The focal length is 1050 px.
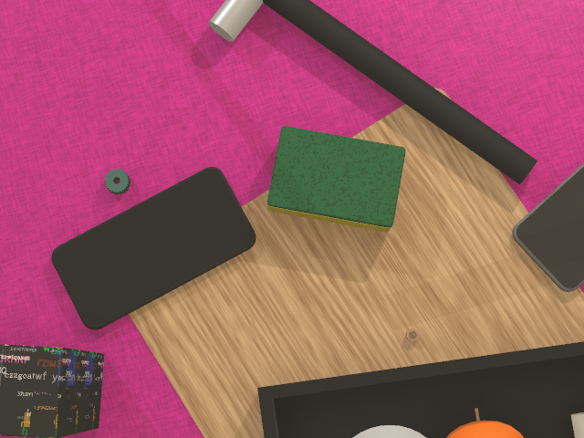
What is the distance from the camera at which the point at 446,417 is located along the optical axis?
863mm

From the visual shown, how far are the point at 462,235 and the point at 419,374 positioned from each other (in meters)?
0.15

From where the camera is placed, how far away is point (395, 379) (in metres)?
0.80

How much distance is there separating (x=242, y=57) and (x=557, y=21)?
275 mm

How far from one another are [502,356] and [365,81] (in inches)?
10.47

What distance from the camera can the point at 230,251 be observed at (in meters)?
0.88

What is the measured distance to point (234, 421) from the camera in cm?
86.5

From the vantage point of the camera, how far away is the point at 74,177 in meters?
0.90

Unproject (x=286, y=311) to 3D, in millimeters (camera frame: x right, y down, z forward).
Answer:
(-4, 77, 878)

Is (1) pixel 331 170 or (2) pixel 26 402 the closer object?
(2) pixel 26 402

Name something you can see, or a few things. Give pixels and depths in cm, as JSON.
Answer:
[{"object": "gear", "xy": [112, 180], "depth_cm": 88.5}, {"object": "sponge", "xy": [336, 179], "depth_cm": 86.2}]

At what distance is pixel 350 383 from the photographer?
31.32 inches

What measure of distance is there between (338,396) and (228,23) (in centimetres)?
32.5

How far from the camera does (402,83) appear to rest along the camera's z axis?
88.4 cm

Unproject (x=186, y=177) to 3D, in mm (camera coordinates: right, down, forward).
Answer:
(-90, -35, 897)

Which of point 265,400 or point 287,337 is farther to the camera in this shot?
point 287,337

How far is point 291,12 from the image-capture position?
895 millimetres

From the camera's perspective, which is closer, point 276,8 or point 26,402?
point 26,402
